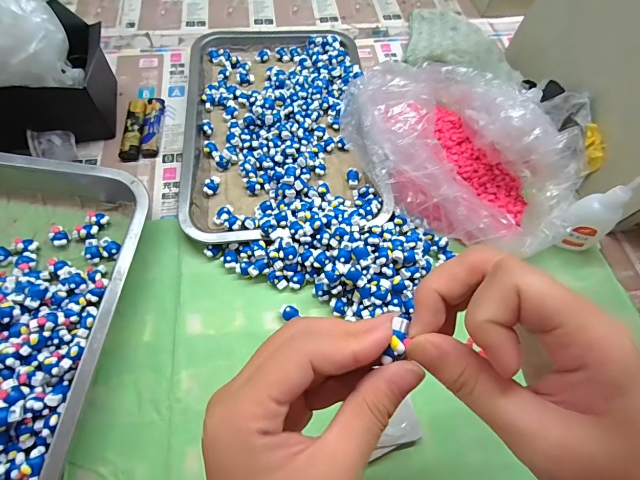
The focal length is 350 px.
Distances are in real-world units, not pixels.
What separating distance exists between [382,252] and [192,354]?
183 mm

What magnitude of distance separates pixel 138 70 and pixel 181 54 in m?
0.060

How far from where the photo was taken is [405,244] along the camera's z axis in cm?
31.5

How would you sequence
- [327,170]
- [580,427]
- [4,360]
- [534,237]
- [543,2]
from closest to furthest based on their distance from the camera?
[580,427], [4,360], [534,237], [327,170], [543,2]

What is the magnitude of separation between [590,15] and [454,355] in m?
0.452

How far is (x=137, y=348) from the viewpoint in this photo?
0.958 ft

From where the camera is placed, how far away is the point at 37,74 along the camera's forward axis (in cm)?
31.9

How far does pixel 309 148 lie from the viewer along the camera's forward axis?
0.386 m

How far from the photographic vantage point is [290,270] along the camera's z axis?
31.9 centimetres

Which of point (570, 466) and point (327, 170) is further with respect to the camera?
point (327, 170)

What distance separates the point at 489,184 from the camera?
14.69 inches

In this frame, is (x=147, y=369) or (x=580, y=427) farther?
(x=147, y=369)

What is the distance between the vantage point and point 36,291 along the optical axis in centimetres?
28.5

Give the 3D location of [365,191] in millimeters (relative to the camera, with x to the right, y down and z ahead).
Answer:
(46, -50, 363)

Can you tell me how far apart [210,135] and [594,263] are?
425 millimetres

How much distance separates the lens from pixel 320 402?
0.564ft

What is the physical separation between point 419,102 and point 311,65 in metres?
0.196

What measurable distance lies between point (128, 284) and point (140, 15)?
40.6cm

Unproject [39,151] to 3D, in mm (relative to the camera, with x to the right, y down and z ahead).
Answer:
(-278, -87, 346)

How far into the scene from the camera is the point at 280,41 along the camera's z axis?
0.484 meters

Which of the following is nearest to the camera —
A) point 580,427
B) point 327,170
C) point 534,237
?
point 580,427

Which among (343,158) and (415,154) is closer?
(415,154)

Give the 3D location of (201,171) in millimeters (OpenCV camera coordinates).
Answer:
(-126, -73, 373)
